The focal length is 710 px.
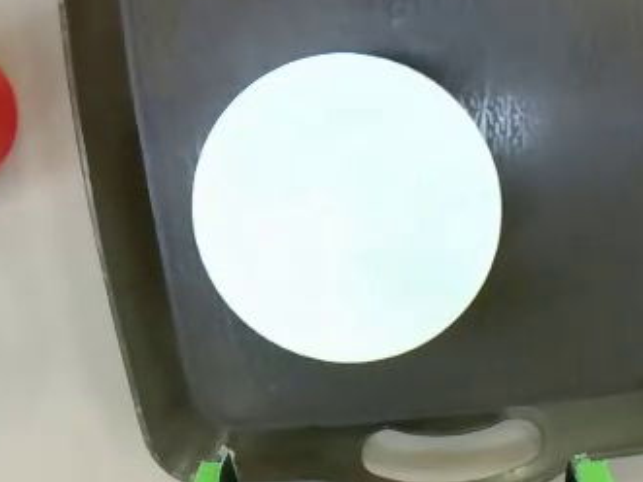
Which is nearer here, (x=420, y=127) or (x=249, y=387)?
(x=420, y=127)

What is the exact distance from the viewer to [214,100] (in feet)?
1.01

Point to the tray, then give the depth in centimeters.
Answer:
(636, 107), 28.0 centimeters

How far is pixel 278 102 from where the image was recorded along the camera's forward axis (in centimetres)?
24.8

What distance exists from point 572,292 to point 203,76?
0.19m

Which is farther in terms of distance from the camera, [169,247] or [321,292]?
[169,247]

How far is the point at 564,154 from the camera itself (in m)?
0.29

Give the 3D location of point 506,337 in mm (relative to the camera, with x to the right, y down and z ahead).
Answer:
(83, 43, 309)

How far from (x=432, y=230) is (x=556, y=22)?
0.11 meters

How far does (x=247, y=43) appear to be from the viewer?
301 millimetres

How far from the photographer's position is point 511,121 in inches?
11.40

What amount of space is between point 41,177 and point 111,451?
14.8 centimetres

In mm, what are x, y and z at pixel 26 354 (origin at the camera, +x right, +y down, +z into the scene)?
(-160, 58, 355)

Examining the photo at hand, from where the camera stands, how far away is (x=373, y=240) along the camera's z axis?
0.826 ft

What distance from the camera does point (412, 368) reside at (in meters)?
0.32

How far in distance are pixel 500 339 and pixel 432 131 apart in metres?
0.12

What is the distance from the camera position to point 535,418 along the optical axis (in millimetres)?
311
